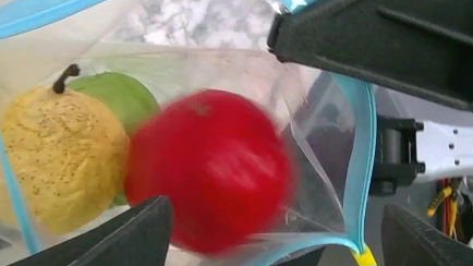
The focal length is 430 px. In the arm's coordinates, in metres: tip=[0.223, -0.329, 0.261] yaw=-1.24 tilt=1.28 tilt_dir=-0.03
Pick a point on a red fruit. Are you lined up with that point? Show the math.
Red fruit: at (205, 171)
Where the gripper would land, going straight down: (24, 239)
Error right in the picture ≈ 0.006 m
Error up in the picture ≈ 0.022 m
Picture right, in the arm's axes = (cos(yaw), sin(yaw)) = (cos(-1.24), sin(-1.24)) = (0.325, -0.946)
Picture up, in the arm's axes = (-sin(yaw), cos(yaw)) = (0.946, 0.325)
Move = error right × picture right + error up × picture up = 0.006 × (0.325, -0.946) + 0.022 × (0.946, 0.325) = (0.023, 0.001) m
New position = tip + move = (0.223, -0.329) + (0.023, 0.001) = (0.246, -0.328) m
Distance to move = √(0.023² + 0.001²) = 0.023 m
Lined up (within 0.02 m)? 0.023 ≥ 0.02, so no
